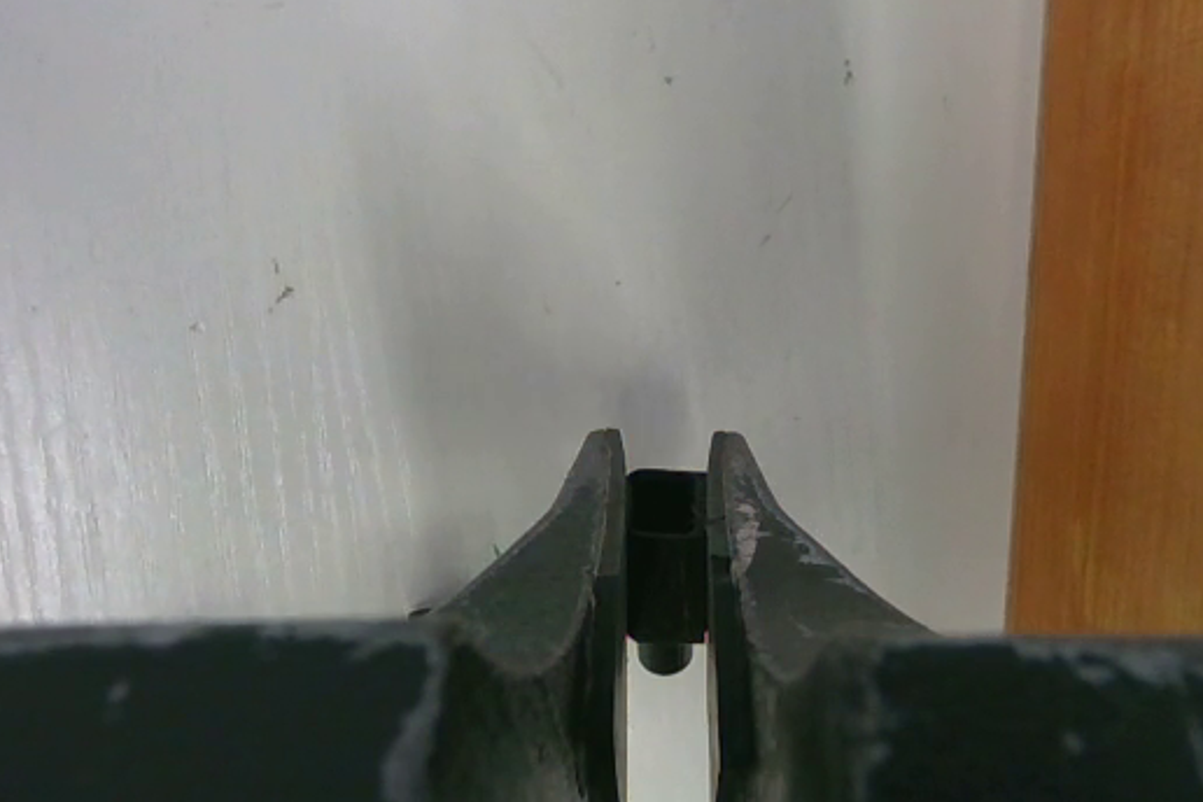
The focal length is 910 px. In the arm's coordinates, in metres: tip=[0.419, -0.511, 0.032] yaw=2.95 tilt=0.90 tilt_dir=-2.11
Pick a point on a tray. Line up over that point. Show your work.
Tray: at (1138, 197)
Where the gripper would land: (647, 441)
Gap right in the picture ≈ 0.084 m
Gap up in the picture ≈ 0.042 m
Picture right, in the arm's axes = (cos(yaw), sin(yaw)) = (cos(2.95), sin(2.95)) = (-0.982, 0.190)
Picture up, in the arm's axes = (-sin(yaw), cos(yaw)) = (-0.190, -0.982)
Move = gap right * picture right + gap up * picture up = 0.084 * (-0.982, 0.190) + 0.042 * (-0.190, -0.982) = (-0.090, -0.025) m
New position = tip + move = (0.419, -0.511) + (-0.090, -0.025) = (0.329, -0.536) m
Length of the move = sqrt((-0.090)^2 + (-0.025)^2) = 0.093 m
Lined up to begin with (within 0.02 m)? 0.093 >= 0.02, so no
